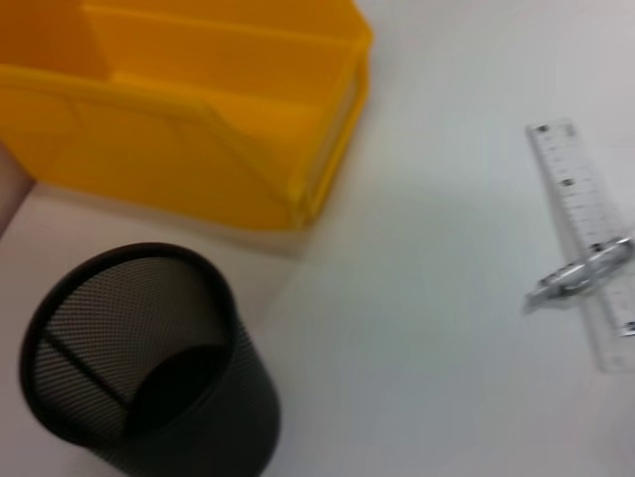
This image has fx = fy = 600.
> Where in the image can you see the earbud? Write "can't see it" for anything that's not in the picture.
can't see it
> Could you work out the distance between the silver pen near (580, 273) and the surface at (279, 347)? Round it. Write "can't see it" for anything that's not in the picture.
17 cm.
